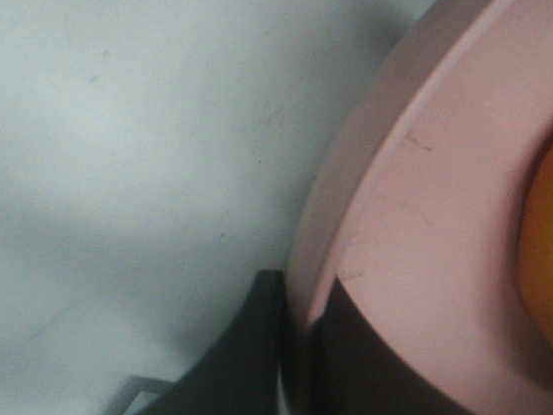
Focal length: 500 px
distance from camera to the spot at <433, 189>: 125 mm.
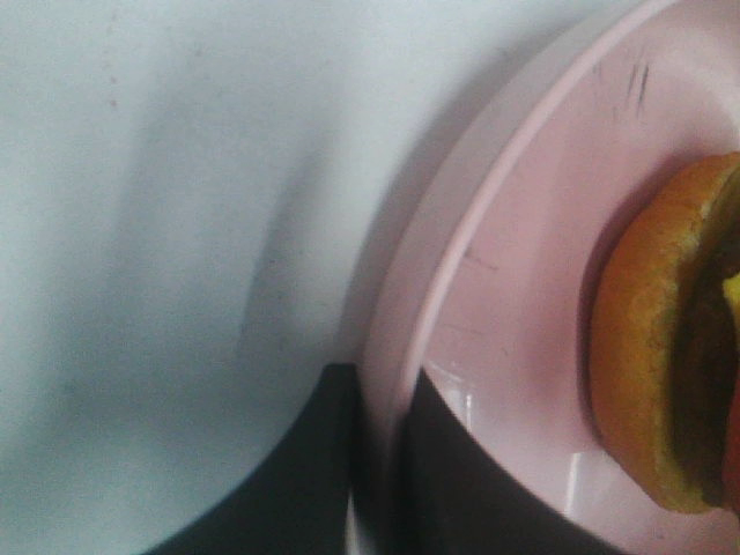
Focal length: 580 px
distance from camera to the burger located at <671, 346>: 138 mm.
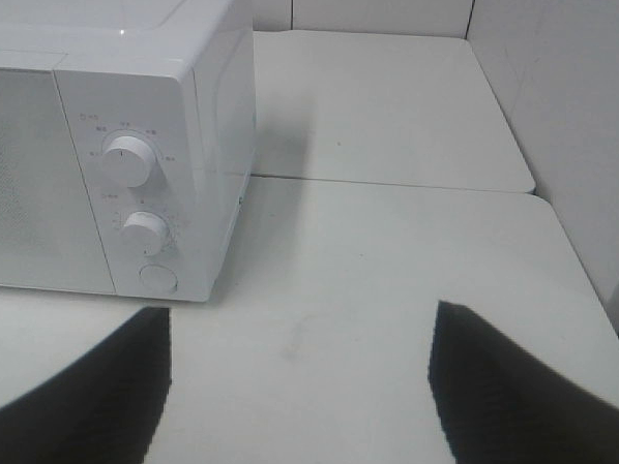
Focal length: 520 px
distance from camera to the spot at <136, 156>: 392 mm.
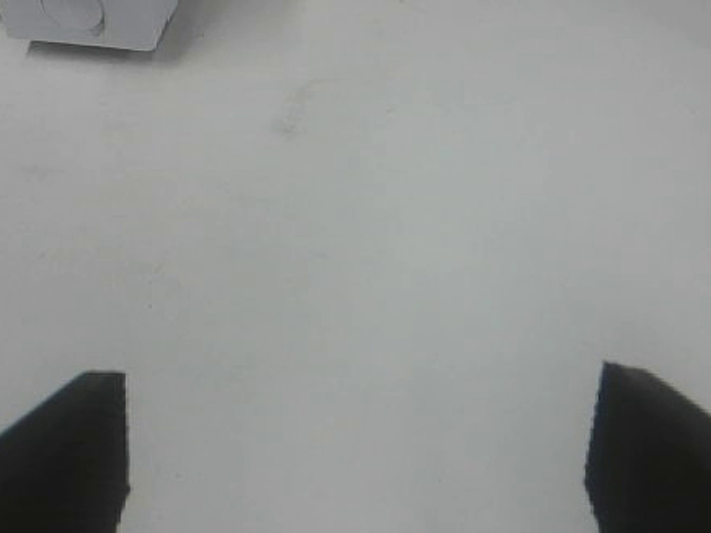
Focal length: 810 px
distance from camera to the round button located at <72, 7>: 482 mm.
